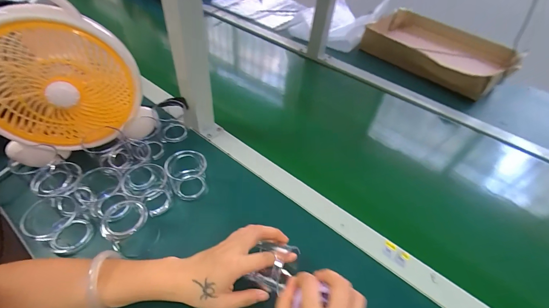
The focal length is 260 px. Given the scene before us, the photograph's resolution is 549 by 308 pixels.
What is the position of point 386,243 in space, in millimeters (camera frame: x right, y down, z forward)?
(170, 136, 401)

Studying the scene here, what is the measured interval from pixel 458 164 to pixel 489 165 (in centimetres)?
22.3

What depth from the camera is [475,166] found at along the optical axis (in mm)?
2341

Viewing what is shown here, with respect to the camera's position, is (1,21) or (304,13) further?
(304,13)

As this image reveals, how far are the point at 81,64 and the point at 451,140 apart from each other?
8.593 ft

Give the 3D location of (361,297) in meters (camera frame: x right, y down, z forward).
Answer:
(0.087, 0.143, 0.264)

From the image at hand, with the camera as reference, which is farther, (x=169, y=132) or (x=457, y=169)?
(x=457, y=169)

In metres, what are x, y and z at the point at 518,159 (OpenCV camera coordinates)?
(1.940, 0.046, 2.109)

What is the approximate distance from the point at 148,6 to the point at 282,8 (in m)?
0.590

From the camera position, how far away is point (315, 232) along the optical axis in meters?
0.404

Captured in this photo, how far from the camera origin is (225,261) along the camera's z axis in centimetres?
29.7

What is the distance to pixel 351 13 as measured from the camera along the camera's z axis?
39.84 inches

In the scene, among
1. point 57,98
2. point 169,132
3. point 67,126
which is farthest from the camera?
point 169,132

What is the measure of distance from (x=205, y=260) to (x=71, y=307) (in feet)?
0.483

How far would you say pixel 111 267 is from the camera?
313 millimetres

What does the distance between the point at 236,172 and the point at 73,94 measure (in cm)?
26.7

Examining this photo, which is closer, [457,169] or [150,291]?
[150,291]

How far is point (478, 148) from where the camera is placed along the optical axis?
2.180m

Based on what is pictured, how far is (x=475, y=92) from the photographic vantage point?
0.667 m

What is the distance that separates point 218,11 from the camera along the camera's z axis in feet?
3.259

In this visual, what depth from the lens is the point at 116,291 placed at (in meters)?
0.291

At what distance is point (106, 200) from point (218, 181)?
0.172m

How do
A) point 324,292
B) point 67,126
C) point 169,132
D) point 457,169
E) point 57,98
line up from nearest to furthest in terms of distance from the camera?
point 324,292 < point 57,98 < point 67,126 < point 169,132 < point 457,169
